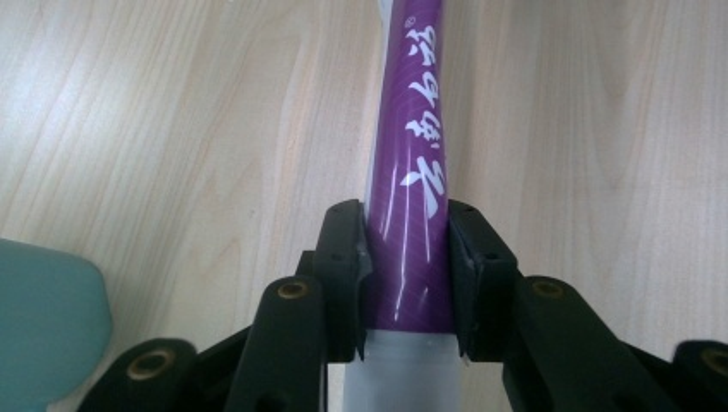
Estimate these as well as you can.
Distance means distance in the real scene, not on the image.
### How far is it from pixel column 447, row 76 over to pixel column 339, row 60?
57 mm

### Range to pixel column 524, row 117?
178 mm

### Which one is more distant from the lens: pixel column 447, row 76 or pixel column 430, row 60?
pixel column 447, row 76

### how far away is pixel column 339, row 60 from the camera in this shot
198 mm

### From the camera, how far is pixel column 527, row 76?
182 mm

